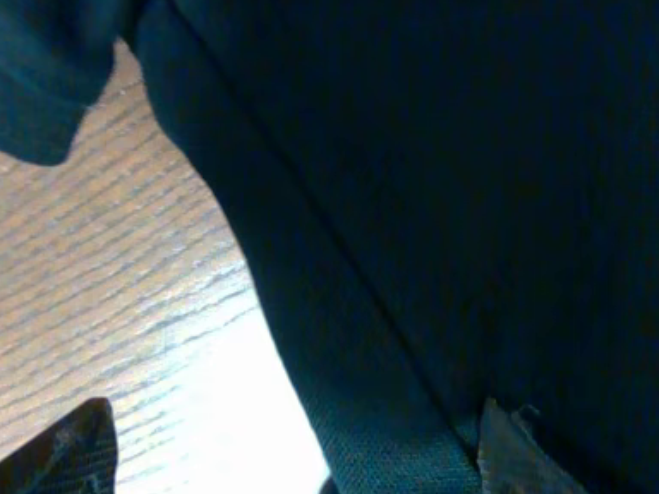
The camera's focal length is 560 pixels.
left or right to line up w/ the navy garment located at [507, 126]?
Right

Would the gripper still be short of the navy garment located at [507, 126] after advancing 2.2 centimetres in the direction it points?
Yes

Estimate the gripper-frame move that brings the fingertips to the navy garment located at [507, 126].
Right by 4.5 centimetres, up by 4.4 centimetres and forward by 4.5 centimetres

